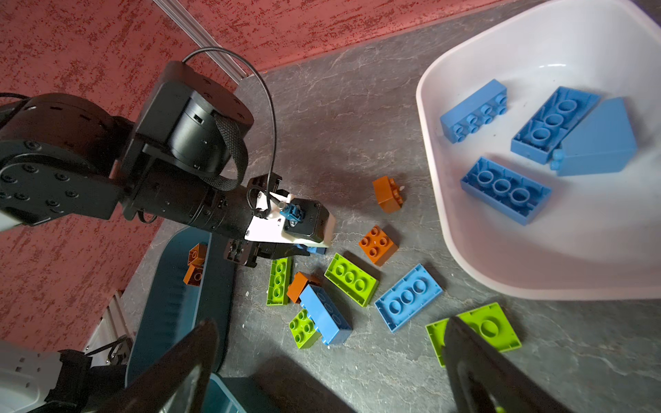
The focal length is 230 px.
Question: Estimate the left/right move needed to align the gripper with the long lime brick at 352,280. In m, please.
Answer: Right by 0.033 m

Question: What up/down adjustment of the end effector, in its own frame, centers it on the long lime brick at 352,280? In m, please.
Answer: Down by 0.115 m

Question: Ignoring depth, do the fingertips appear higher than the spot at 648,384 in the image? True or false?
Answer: True

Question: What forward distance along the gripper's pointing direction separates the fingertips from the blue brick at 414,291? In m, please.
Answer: ~0.107 m

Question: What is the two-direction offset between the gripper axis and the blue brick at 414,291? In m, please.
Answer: Right by 0.091 m; down by 0.095 m

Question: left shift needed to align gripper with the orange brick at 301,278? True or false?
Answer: True

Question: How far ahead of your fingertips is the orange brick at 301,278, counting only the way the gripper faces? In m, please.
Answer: ~0.158 m

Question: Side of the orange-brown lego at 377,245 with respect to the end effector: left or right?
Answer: Right

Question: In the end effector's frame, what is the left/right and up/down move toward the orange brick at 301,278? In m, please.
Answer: Left by 0.028 m; down by 0.127 m

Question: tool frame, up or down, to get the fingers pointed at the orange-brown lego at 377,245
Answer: Down

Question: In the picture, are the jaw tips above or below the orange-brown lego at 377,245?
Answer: Below

